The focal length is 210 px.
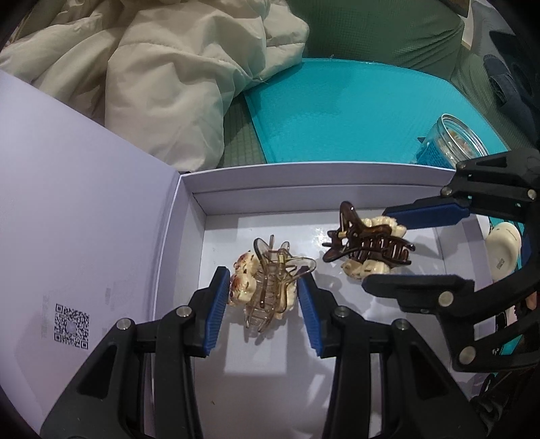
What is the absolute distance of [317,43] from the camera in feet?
1.107

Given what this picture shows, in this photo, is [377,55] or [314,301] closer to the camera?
[314,301]

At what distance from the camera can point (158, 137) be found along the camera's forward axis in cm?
14.5

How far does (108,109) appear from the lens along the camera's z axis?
0.409ft

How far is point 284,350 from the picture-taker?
0.399ft

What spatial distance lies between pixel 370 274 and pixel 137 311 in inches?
4.86

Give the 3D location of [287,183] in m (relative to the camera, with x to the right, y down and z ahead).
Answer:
(0.016, -0.023, 0.141)

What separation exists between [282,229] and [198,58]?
0.555ft

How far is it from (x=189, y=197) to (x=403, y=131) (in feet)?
0.918

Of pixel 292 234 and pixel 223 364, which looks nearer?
pixel 223 364

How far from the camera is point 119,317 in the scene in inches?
2.92

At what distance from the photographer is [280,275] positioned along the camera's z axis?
11.0 centimetres

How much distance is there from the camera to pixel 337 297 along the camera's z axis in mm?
135

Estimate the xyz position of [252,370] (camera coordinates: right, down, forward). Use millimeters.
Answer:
(-8, 108, 116)

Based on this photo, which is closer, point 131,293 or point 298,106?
point 131,293

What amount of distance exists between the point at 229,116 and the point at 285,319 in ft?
0.794

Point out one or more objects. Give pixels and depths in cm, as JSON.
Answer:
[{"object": "dark brown clip", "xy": [368, 243], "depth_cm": 10.4}, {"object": "translucent amber clip", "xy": [270, 287], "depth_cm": 10.7}, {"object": "open box", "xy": [189, 236], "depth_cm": 14.1}]

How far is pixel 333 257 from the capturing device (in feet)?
0.375
